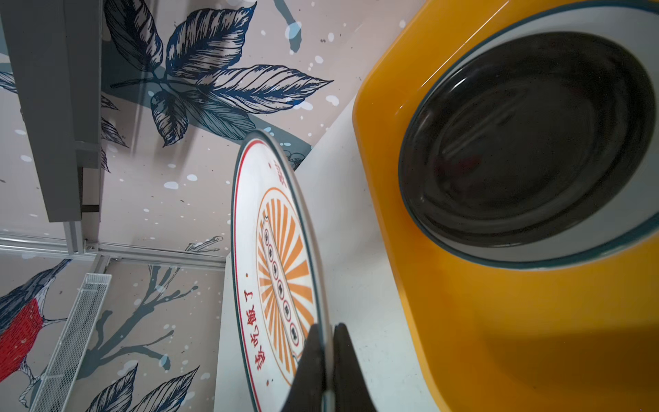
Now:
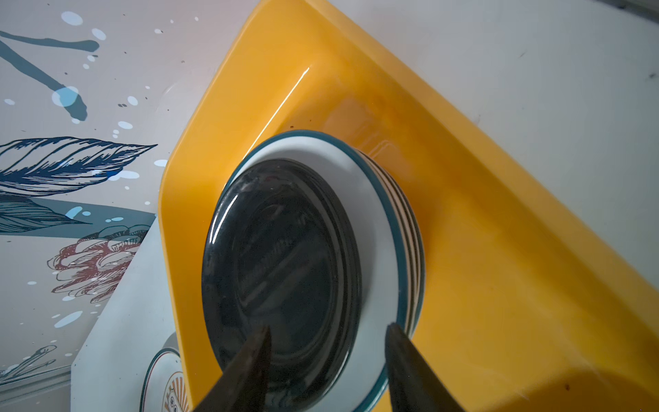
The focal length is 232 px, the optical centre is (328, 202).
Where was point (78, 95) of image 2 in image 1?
[300, 29]
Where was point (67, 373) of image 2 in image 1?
[223, 262]
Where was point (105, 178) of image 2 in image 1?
[291, 106]
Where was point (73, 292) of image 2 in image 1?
hidden
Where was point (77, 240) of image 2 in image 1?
hidden
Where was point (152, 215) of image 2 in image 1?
[309, 146]
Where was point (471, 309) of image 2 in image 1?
out of view
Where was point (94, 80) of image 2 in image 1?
[313, 16]
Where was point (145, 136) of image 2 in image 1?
[327, 71]
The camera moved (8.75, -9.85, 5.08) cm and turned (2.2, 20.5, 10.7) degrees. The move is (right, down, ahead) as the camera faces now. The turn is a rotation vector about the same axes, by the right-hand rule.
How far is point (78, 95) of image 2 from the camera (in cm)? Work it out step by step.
Same point in image 1: (300, 29)
Lens distortion: small, but non-square pixels can throw off triangulation
Depth ≈ 28.2 cm
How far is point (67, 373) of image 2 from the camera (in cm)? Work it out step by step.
Same point in image 1: (223, 262)
Lens distortion: small, but non-square pixels can throw off triangulation
Depth ≈ 65.1 cm
